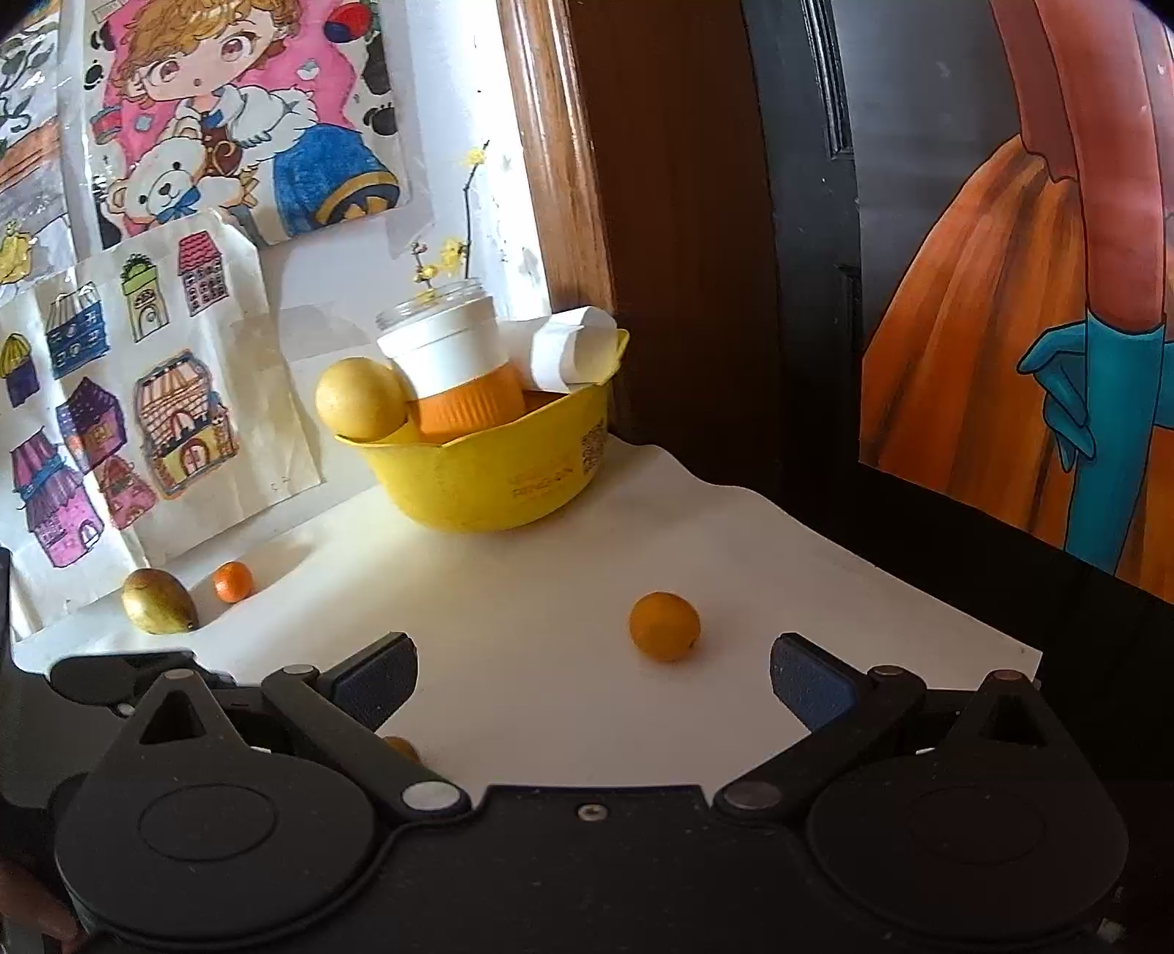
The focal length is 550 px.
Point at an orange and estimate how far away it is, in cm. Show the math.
Position in the image: (662, 621)
Edge pixels: (635, 603), (691, 648)
Apparent size = sqrt((691 - 635)^2 + (648 - 603)^2) = 72 px
Real size: about 3.5 cm
Distance = focal length * real size / apparent size = 550 * 3.5 / 72 = 26.7 cm
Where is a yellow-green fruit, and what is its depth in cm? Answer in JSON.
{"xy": [156, 601], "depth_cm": 30.8}
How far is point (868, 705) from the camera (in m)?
0.075
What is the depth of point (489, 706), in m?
0.254
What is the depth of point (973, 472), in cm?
41.7
